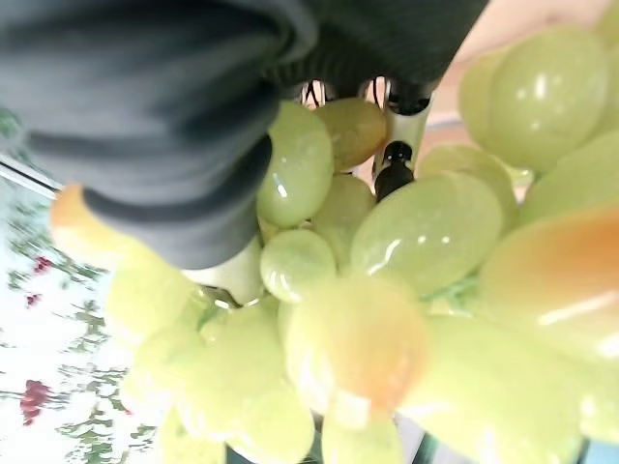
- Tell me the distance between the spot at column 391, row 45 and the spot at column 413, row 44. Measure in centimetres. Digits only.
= 0.5
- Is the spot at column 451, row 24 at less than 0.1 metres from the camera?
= yes
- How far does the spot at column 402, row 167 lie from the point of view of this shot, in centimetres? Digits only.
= 11.5
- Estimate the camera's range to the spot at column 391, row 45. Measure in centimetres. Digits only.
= 6.9
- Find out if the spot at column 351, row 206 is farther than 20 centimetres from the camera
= no
